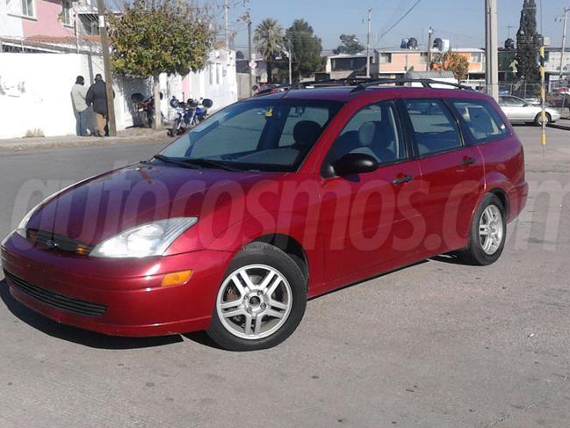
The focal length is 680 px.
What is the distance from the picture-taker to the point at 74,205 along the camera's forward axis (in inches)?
182

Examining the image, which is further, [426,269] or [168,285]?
[426,269]

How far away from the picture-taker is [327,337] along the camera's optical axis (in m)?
4.66

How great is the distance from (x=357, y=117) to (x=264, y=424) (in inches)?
99.6

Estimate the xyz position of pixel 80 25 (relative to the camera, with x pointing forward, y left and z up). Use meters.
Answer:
(33.63, 10.02, 9.25)

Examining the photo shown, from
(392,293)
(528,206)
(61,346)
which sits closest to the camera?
(61,346)

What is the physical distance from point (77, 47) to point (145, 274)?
21.9 metres

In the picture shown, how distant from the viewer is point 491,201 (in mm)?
6393

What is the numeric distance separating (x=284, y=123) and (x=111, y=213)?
167 centimetres

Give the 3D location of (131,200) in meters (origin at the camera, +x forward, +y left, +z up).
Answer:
(4.44, 0.99, 0.09)

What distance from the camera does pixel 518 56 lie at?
239 feet

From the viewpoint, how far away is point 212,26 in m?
26.1

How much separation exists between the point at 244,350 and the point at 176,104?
70.7ft

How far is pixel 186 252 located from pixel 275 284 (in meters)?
0.67

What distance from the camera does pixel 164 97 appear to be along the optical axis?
30.5 m

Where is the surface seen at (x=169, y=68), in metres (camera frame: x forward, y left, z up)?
(24.58, 4.16, 5.20)

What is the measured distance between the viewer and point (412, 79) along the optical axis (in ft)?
19.4

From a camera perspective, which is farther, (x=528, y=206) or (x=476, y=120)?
(x=528, y=206)

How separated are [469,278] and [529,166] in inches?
375

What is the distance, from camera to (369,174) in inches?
198

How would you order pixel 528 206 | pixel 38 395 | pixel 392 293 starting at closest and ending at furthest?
pixel 38 395 < pixel 392 293 < pixel 528 206

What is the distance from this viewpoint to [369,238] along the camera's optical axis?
16.5 feet

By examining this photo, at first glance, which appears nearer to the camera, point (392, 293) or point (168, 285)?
point (168, 285)
